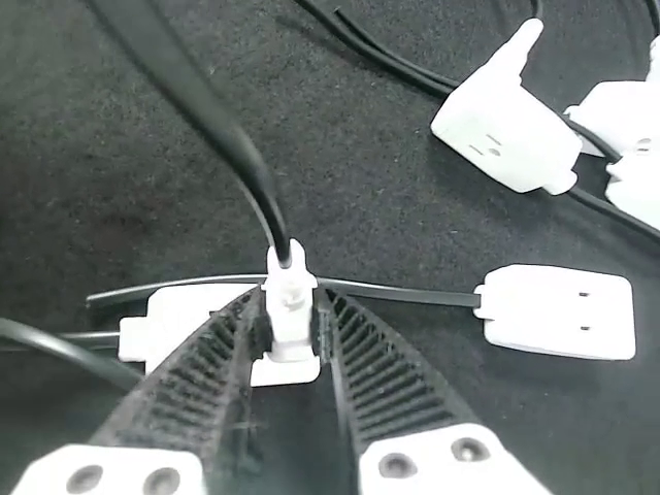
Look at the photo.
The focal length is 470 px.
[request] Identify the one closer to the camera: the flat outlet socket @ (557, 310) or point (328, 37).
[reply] the flat outlet socket @ (557, 310)
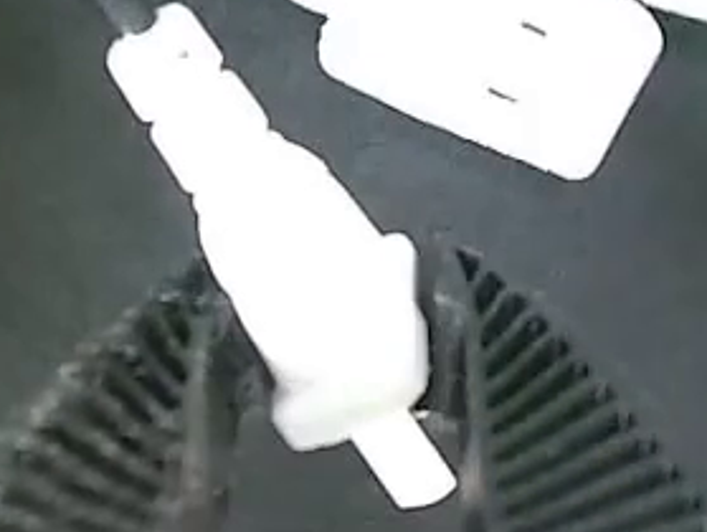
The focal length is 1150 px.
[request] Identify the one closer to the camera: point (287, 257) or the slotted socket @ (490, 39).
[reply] point (287, 257)
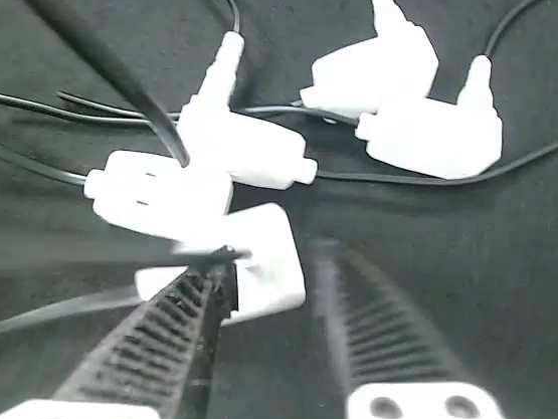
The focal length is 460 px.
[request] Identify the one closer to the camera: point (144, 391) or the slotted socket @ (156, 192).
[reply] point (144, 391)
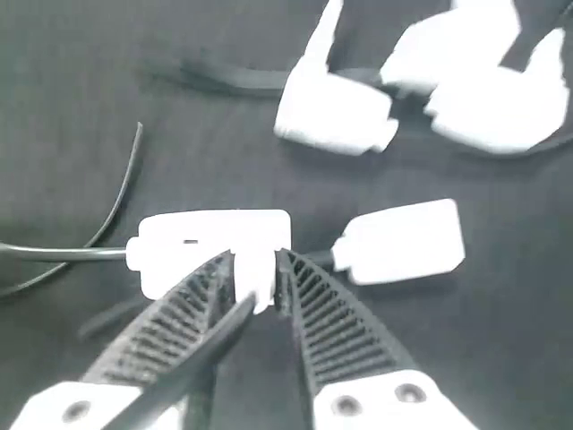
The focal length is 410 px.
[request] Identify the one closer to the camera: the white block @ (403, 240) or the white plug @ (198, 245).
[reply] the white plug
